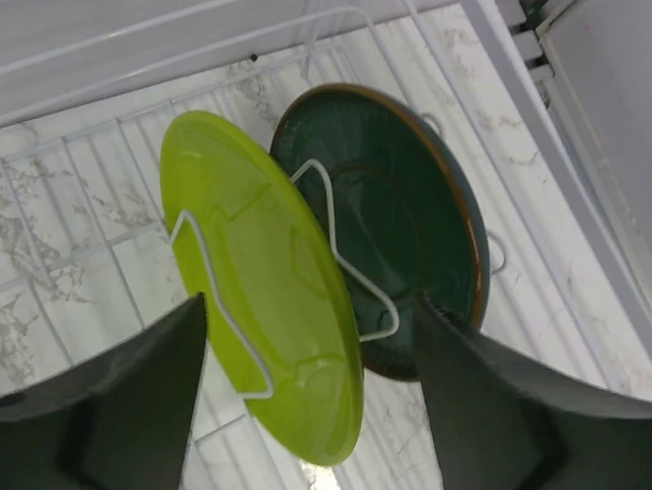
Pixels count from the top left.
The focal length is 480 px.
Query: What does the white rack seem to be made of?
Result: It seems to be made of coated metal wire.
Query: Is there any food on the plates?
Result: No, the plates have no food on them.
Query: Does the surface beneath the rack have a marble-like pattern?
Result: Yes, it does.
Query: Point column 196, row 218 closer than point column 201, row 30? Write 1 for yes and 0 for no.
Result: 1
